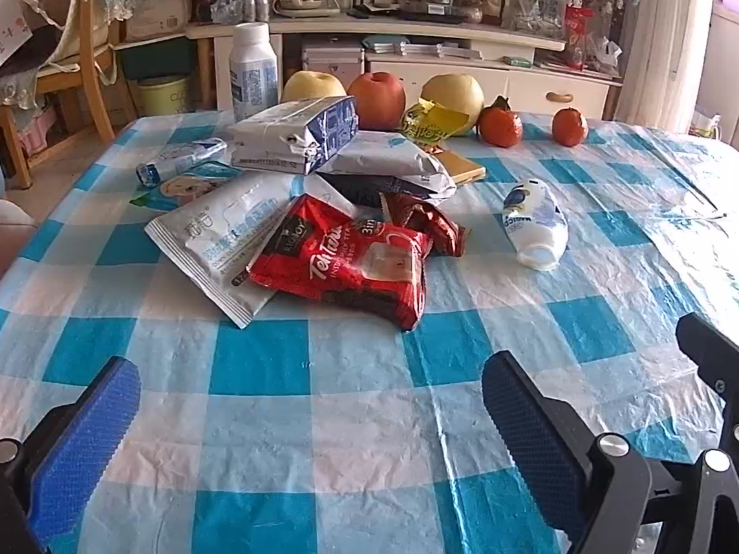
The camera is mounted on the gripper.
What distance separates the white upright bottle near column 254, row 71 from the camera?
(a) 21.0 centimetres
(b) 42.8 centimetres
b
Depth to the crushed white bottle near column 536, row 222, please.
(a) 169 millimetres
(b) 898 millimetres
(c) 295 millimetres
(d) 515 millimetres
c
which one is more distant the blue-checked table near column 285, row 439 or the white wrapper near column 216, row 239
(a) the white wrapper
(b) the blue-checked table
a
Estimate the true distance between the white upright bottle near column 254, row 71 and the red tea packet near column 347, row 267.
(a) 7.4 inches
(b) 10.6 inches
b
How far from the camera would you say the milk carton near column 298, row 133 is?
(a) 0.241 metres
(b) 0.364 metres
a
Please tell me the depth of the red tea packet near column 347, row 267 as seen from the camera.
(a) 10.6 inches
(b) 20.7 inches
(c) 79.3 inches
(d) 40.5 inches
a
